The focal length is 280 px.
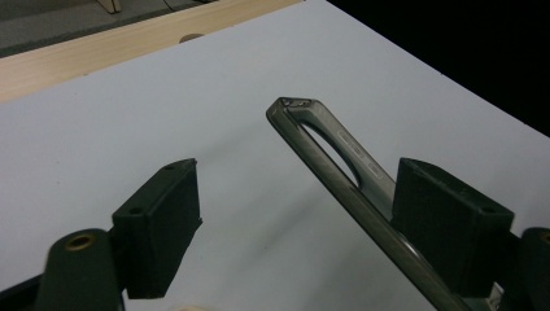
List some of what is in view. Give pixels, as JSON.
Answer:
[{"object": "dark case", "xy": [336, 162]}]

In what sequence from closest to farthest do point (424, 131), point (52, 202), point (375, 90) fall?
point (52, 202) < point (424, 131) < point (375, 90)

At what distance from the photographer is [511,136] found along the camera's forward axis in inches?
13.82

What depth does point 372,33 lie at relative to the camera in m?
0.448

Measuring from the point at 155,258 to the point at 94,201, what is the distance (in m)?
0.196

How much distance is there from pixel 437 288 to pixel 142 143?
254 millimetres

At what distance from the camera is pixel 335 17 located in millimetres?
458

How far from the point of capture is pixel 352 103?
346 millimetres

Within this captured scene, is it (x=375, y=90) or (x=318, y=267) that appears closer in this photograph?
(x=318, y=267)

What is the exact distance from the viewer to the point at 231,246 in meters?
0.223

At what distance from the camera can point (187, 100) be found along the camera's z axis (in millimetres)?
305

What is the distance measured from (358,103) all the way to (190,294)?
27.6 cm

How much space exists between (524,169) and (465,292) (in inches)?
13.74

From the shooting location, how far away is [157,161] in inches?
10.07

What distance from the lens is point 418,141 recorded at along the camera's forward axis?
0.325m

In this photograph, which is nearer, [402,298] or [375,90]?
[402,298]

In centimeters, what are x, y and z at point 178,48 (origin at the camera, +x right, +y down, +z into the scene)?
(-12.1, -13.5, 35.2)

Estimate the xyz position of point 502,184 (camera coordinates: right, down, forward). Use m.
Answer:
(0.250, 0.032, 0.306)
